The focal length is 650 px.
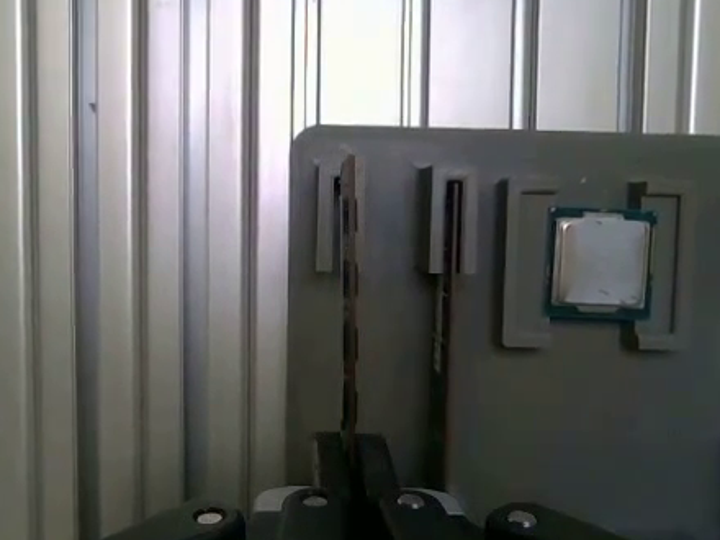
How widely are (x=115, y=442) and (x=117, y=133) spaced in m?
0.113

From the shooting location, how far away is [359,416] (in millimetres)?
233

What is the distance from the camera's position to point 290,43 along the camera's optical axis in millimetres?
228

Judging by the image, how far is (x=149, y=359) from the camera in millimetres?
231

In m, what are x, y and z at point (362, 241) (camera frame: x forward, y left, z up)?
(0.227, -0.001, 0.010)

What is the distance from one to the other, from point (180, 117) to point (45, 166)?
0.171ft

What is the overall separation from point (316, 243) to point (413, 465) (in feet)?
0.285

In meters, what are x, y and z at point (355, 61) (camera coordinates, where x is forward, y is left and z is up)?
(0.230, 0.002, 0.075)

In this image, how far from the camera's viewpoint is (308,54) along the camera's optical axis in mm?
229

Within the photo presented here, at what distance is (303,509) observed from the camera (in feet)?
0.368

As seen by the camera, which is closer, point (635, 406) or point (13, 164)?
point (13, 164)

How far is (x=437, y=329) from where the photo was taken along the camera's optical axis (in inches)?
9.12

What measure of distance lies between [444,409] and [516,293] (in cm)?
4.9

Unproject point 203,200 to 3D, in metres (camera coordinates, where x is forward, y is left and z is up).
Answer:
(0.229, 0.056, 0.025)

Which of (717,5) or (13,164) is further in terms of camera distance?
(717,5)

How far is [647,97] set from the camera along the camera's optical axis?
241 mm

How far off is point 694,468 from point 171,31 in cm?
24.7

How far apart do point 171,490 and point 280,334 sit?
0.071m

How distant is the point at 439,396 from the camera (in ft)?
0.773

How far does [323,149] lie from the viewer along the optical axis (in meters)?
0.227
